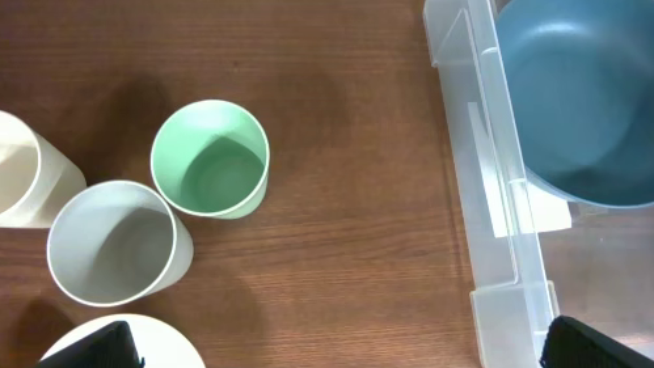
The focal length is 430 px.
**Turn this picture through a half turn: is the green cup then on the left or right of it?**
right

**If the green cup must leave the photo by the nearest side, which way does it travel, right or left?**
left

